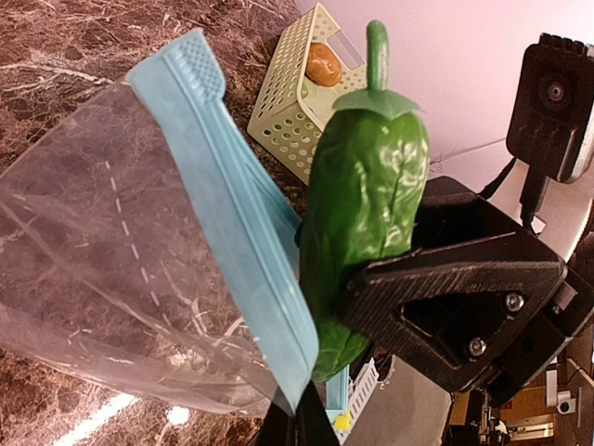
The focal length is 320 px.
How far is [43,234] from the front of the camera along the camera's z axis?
0.16 meters

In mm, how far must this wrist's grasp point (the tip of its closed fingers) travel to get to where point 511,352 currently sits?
86

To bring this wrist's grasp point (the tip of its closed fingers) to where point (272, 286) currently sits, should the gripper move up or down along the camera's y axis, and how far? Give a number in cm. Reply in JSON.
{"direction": "up", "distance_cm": 4.1}

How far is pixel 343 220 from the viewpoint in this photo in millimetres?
71

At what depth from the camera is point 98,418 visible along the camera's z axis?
155mm

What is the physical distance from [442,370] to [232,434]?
213 mm

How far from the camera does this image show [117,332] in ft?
0.60

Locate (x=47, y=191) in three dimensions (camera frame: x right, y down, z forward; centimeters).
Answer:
(-15.8, -2.1, 16.7)

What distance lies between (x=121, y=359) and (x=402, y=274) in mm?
190

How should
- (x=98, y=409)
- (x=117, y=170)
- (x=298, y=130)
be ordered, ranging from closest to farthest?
(x=98, y=409) < (x=117, y=170) < (x=298, y=130)

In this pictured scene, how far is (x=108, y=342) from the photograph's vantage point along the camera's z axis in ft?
0.58

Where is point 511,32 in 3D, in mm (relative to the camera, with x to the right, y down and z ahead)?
(434, -372, 434)

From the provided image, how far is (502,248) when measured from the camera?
0.08m

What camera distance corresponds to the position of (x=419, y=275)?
74mm

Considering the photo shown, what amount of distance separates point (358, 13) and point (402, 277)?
0.70 meters

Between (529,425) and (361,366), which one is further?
(529,425)

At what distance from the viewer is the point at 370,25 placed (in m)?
0.06

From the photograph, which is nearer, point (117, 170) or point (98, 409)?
point (98, 409)

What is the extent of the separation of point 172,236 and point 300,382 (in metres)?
0.18

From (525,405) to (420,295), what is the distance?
15.559ft

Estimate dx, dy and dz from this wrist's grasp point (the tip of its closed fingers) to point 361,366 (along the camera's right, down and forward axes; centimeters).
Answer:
(9.9, 14.5, 31.5)

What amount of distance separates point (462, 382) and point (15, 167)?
0.884 feet

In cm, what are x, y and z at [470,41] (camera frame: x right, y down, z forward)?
(35.9, -36.0, 48.7)

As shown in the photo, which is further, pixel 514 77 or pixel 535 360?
pixel 514 77

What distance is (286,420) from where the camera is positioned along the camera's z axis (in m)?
0.07

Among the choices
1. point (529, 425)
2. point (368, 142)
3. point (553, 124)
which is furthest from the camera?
point (529, 425)

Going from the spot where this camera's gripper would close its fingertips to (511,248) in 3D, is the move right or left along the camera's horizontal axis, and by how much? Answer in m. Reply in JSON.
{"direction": "right", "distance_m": 0.069}
